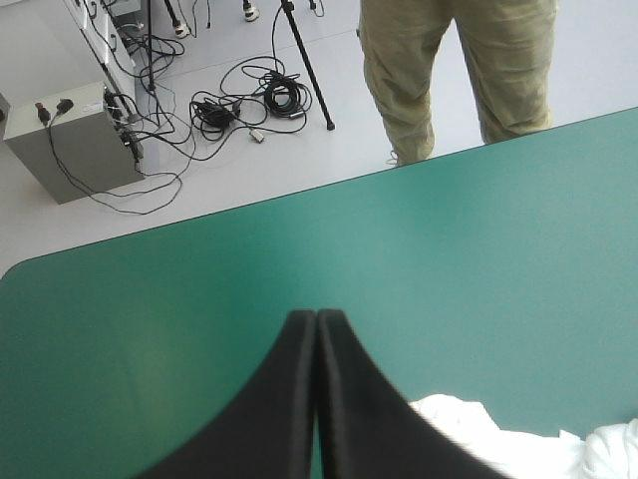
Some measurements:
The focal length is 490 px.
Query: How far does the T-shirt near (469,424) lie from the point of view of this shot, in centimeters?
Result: 42.4cm
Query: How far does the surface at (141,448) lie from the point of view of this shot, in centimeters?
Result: 45.6cm
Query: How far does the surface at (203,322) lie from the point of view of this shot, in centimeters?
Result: 52.7cm
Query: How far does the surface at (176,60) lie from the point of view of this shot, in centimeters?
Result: 230.7cm
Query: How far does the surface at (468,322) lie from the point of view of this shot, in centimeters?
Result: 48.0cm
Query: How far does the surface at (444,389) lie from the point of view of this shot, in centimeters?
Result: 44.5cm
